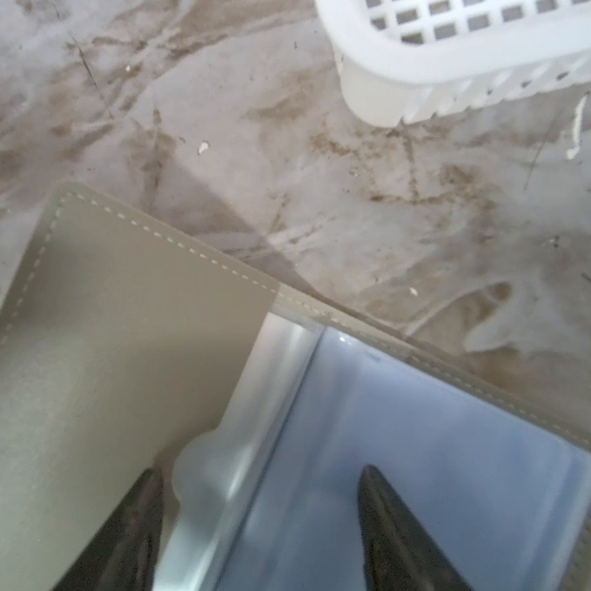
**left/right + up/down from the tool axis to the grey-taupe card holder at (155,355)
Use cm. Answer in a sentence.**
The lateral and vertical move bringing the gripper in line with the grey-taupe card holder is 3.3 centimetres to the left and 2.1 centimetres up.

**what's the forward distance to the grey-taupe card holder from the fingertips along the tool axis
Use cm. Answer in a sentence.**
In the gripper's forward direction, the gap from the tips to the grey-taupe card holder measures 2.6 centimetres.

